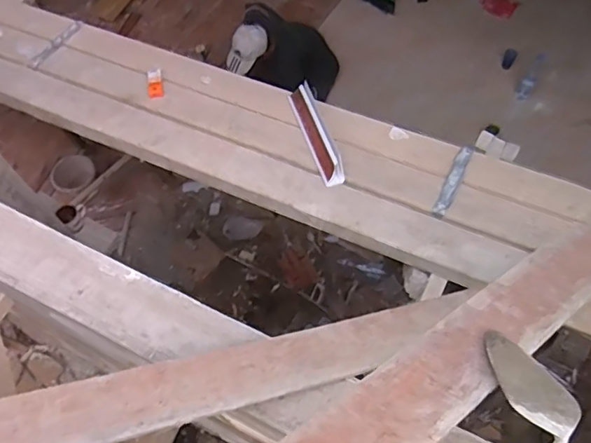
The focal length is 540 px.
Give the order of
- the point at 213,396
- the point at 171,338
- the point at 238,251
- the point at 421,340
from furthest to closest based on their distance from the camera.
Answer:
1. the point at 238,251
2. the point at 171,338
3. the point at 213,396
4. the point at 421,340

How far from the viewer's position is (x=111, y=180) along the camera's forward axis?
2.690 meters

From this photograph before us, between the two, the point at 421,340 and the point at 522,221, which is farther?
the point at 522,221

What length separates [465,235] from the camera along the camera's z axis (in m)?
1.271

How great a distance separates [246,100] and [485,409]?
5.372ft

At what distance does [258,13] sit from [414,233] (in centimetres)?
168.1

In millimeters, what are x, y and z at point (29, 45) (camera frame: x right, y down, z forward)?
(-786, -518, 1589)

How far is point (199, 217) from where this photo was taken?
2807mm

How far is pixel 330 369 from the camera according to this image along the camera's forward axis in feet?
2.720

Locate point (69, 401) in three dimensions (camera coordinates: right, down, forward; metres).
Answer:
(-0.295, 0.236, 0.704)

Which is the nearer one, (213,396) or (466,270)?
(213,396)

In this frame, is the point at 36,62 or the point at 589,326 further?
the point at 36,62

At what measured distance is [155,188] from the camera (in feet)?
9.044

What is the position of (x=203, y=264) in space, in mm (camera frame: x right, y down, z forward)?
(-452, 212, 2645)

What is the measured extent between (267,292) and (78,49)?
135.7 centimetres

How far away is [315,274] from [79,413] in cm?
193.0

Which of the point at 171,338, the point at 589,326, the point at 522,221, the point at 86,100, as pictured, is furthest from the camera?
the point at 86,100

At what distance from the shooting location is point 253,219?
2.658 metres

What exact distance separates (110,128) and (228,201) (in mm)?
1300

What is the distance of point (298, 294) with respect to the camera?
2.514 m

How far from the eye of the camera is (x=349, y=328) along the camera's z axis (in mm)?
903

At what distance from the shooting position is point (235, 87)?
4.923 ft

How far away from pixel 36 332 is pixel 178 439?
85.3 centimetres
